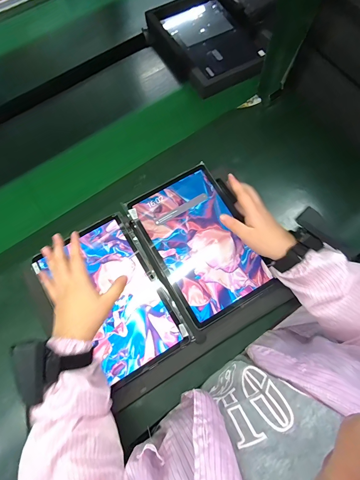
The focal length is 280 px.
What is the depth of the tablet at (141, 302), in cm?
46.0
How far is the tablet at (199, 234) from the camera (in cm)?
48.9
